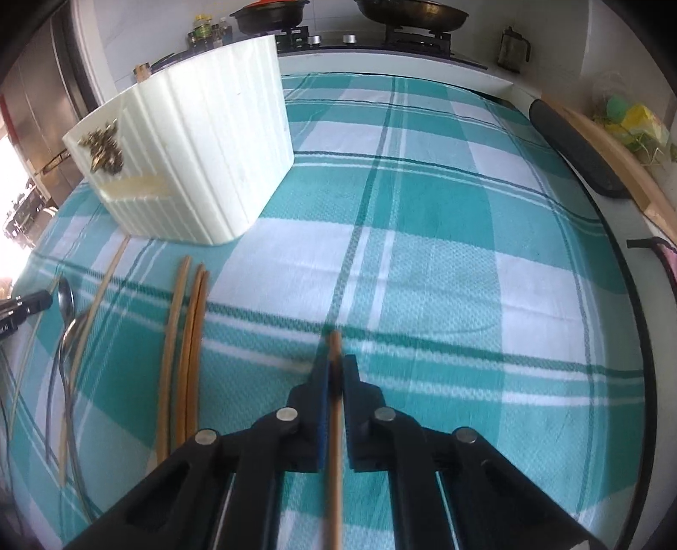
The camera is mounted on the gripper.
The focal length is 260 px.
As far as I can tell, the spot at pixel <122, 342> is 13.1 centimetres from the camera.
The distance of the spot at pixel <122, 342> from the spot at pixel <186, 267> is about 7.3 centimetres.
The estimated depth of the spot at pixel <206, 381> from the camera is 11.9 centimetres.
